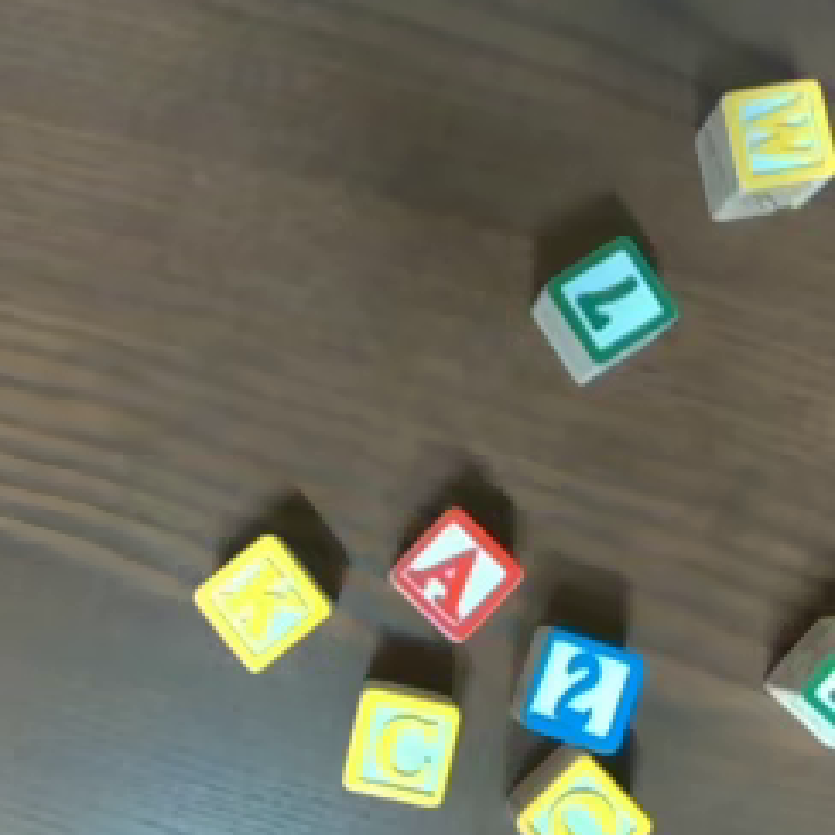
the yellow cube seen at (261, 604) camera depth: 327 millimetres.
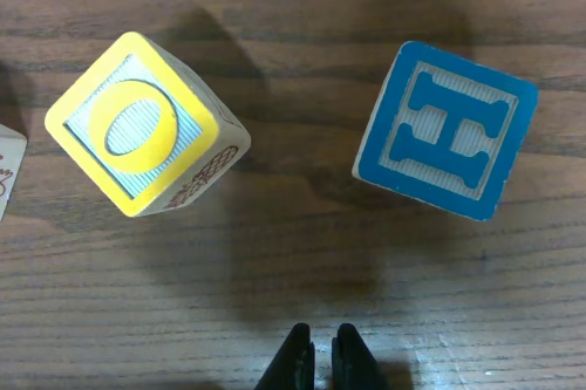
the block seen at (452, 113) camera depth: 78 millimetres.
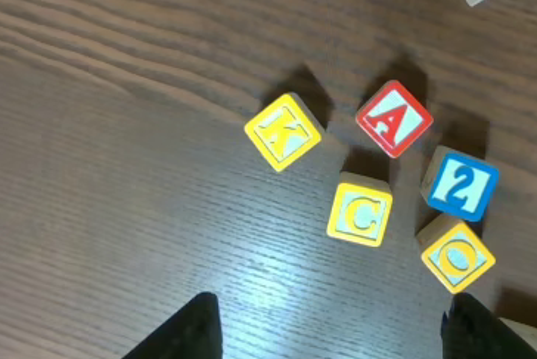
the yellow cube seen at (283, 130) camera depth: 247 millimetres.
